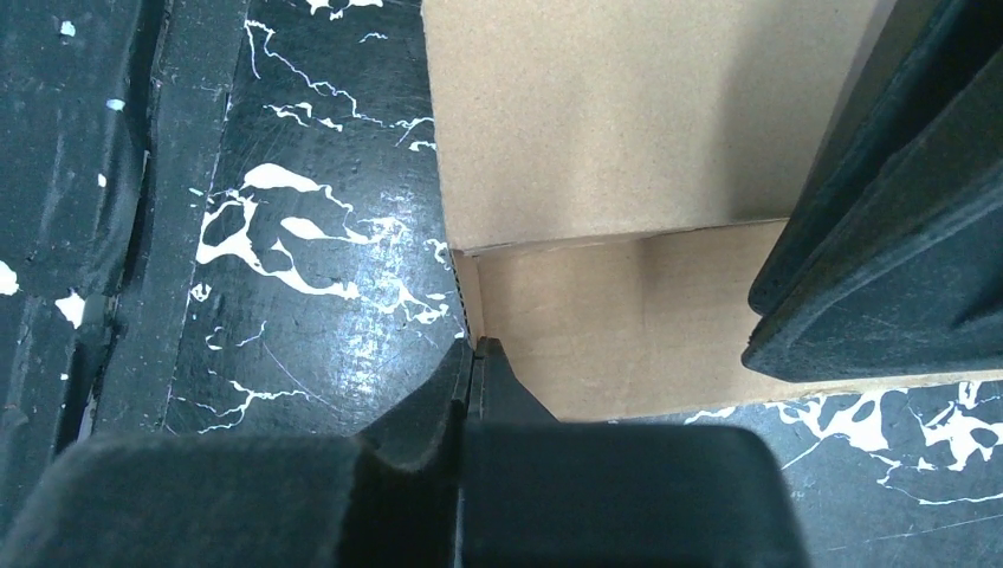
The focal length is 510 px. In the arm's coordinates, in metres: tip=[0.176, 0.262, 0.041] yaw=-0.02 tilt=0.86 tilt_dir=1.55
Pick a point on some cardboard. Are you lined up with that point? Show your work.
Cardboard: at (635, 111)
Spot straight below the gripper: (478, 339)
Gap right in the picture: about 0.037 m
Gap up in the picture: about 0.057 m
Picture right, in the arm's axes = (cos(yaw), sin(yaw)) = (cos(-0.02), sin(-0.02)) = (1.000, -0.020)
Picture up, in the arm's axes = (-sin(yaw), cos(yaw)) = (0.020, 1.000)
Move = gap right * picture right + gap up * picture up = 0.037 * (1.000, -0.020) + 0.057 * (0.020, 1.000) = (0.038, 0.056) m
Target = tip + move = (0.176, 0.262) + (0.038, 0.056) = (0.214, 0.318) m
Length of the move = sqrt(0.038^2 + 0.056^2) = 0.068 m
Lined up (within 0.02 m)? 0.068 >= 0.02, so no
